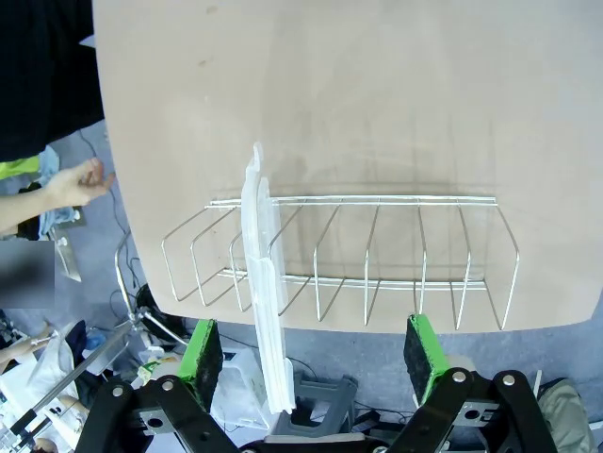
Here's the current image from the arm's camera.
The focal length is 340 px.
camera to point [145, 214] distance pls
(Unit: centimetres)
Point [145, 214] sits about 41.6 cm away.

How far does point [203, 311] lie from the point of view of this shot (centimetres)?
It's about 44.7 cm away.

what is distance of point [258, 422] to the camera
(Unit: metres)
It's about 1.717 m away.

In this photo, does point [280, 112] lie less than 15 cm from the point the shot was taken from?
No.

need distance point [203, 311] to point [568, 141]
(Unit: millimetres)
Looks like 477 mm.

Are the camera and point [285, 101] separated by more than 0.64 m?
No.

